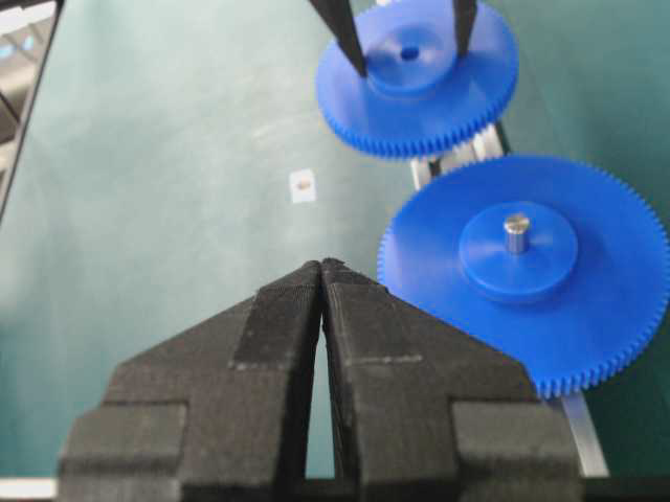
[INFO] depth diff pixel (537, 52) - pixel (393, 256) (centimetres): 14.7
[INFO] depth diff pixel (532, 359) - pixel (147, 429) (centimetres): 26.0
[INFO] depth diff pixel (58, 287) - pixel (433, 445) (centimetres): 44.6
